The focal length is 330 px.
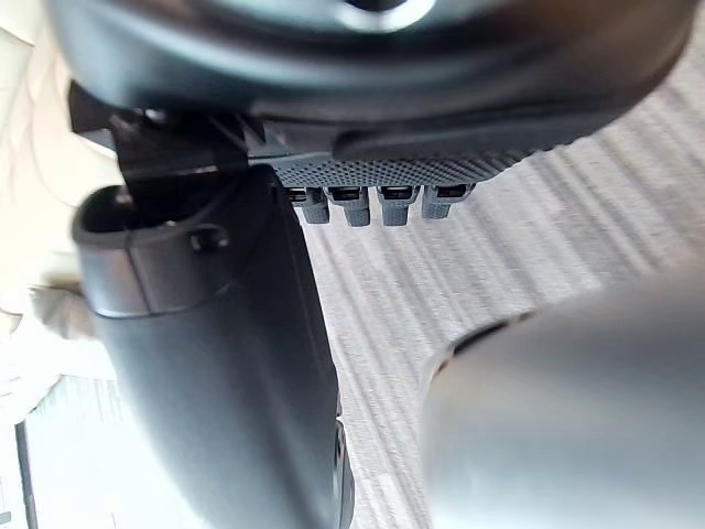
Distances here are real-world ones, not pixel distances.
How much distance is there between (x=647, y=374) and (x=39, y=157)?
3.907 feet

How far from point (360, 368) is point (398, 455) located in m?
0.182

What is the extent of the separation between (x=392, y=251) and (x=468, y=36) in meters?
0.667

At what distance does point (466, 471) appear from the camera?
0.216 m

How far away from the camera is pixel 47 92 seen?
0.814m

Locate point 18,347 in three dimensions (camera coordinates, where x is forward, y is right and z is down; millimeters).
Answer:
(1050, -1112, 250)

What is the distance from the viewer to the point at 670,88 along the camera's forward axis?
0.473 m

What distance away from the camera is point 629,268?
487mm

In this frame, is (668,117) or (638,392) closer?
(638,392)

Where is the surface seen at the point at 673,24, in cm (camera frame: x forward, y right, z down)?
(4.3, 4.2, -3.3)

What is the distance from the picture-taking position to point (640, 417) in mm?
146

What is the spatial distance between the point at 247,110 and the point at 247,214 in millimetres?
15

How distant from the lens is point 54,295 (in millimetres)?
1004

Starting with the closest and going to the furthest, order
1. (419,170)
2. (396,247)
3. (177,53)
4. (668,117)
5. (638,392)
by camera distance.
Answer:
1. (177,53)
2. (419,170)
3. (638,392)
4. (668,117)
5. (396,247)

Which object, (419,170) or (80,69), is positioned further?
(419,170)

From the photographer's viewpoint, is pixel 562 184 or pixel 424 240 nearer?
pixel 562 184

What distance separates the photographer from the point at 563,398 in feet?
0.560

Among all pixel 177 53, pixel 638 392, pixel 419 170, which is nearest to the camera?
pixel 177 53

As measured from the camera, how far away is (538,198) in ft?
1.834

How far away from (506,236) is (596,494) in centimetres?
49.0

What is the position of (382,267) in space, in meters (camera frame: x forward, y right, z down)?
(0.715, 0.047, -0.006)

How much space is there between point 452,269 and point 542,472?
1.596 feet

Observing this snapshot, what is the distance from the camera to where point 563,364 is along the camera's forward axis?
19.6cm
